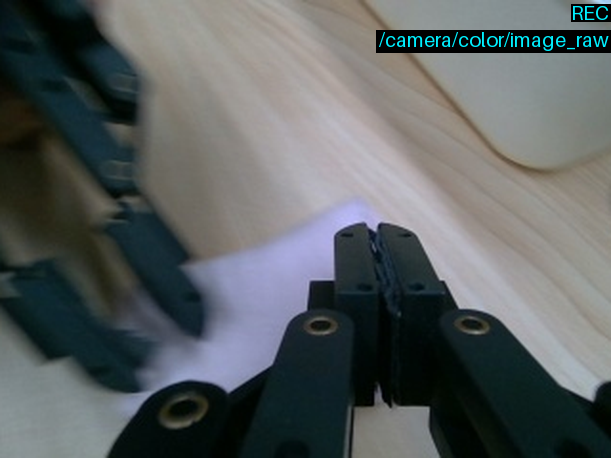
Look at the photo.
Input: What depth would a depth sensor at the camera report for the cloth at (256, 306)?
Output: 14.6 centimeters.
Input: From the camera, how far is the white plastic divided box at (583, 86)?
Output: 14.0 centimeters.
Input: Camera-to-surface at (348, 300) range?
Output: 6.9 centimeters.
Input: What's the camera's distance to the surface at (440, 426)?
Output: 6.7 centimeters.
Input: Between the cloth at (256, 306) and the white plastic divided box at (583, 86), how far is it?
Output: 13.9 centimeters.
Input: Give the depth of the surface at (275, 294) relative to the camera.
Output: 14.6 centimeters.
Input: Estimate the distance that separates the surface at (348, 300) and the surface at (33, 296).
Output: 7.2 centimeters.
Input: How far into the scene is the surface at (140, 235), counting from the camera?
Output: 10.8 centimeters.
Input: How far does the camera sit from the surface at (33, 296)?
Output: 9.5 centimeters.
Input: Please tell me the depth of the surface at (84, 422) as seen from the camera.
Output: 12.6 centimeters.
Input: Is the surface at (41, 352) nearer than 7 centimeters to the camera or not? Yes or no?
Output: No.
